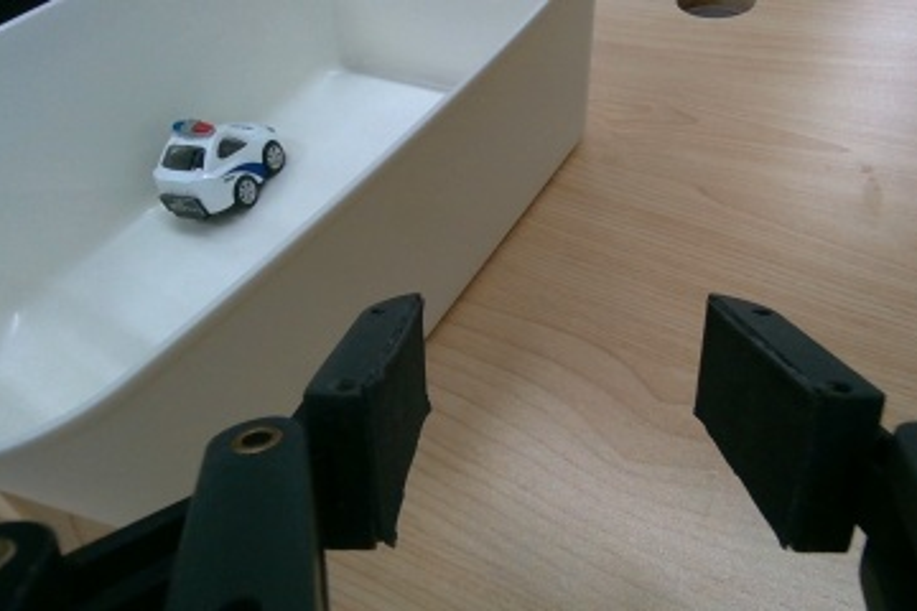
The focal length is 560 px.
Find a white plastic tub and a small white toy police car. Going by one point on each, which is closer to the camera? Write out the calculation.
White plastic tub: at (192, 324), depth ≈ 11.2 cm
Small white toy police car: at (222, 159), depth ≈ 25.8 cm
Depths: 11.2 < 25.8
Closer: white plastic tub
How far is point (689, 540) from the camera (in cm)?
16.5
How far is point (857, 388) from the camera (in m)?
0.069
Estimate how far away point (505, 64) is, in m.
0.173
